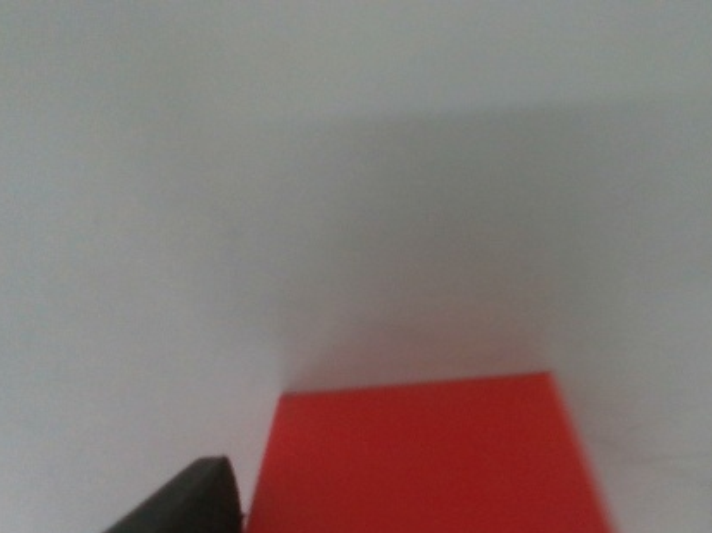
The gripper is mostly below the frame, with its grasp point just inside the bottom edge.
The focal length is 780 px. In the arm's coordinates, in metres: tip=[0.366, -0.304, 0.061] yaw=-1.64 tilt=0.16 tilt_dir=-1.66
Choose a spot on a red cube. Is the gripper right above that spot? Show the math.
Red cube: pixel (424, 518)
Where the gripper would land: (487, 514)
Error right in the image ≈ -0.010 m
Error up in the image ≈ 0.004 m
Image right, in the arm's axes = (cos(yaw), sin(yaw)) = (cos(-1.64), sin(-1.64)) = (-0.069, -0.998)
Image up, in the arm's axes = (-sin(yaw), cos(yaw)) = (0.998, -0.069)
Move = error right × image right + error up × image up = -0.010 × (-0.069, -0.998) + 0.004 × (0.998, -0.069) = (0.005, 0.010) m
Goal = tip + move = (0.366, -0.304) + (0.005, 0.010) = (0.371, -0.294) m
Distance to move = √(0.005² + 0.010²) = 0.011 m
Lined up (within 0.02 m)? 0.011 < 0.02, so yes
